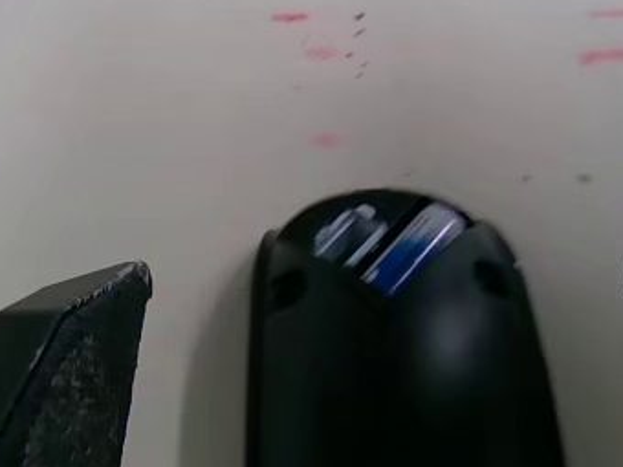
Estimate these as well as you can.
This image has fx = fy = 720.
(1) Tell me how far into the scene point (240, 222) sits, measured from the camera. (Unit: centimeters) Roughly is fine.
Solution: about 17 centimeters
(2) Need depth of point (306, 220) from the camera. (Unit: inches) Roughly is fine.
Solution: about 6 inches
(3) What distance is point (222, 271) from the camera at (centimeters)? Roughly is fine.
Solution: about 17 centimeters
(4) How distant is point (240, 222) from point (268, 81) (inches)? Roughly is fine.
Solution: about 2 inches
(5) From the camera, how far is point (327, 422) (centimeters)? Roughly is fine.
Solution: about 12 centimeters
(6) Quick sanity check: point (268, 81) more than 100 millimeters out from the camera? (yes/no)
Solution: yes
